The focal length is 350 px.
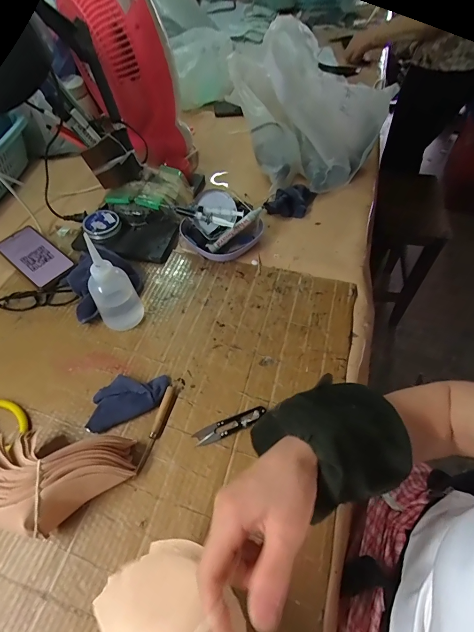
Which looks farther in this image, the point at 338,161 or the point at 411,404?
the point at 338,161

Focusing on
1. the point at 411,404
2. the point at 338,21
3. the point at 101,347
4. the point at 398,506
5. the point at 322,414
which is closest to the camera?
the point at 322,414

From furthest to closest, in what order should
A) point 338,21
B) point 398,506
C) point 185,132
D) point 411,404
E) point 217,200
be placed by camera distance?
1. point 338,21
2. point 185,132
3. point 217,200
4. point 398,506
5. point 411,404

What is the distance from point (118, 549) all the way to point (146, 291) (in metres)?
0.372

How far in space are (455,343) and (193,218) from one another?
1.379 m

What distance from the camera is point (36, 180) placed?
71.5 centimetres

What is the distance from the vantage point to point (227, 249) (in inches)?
24.37

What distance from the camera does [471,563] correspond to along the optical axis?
222 mm

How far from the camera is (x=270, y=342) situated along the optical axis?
0.543m

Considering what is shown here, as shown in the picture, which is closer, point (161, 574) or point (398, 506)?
point (161, 574)

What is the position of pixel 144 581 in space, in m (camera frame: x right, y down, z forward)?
(-0.079, 0.226, 0.295)

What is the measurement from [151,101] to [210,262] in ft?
1.302

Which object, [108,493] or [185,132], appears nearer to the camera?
[108,493]

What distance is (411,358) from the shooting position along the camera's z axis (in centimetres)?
149.9

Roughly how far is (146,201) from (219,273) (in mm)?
204

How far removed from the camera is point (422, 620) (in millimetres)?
274

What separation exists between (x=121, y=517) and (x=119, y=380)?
17.2 cm

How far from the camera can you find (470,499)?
1.234 feet

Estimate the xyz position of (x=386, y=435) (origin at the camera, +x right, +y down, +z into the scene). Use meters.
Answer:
(0.136, 0.109, 0.314)

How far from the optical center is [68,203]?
0.748m

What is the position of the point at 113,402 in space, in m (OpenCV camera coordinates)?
(-0.168, 0.118, 0.470)

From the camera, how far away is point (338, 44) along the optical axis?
1.315 meters

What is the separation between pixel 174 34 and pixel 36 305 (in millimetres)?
1062
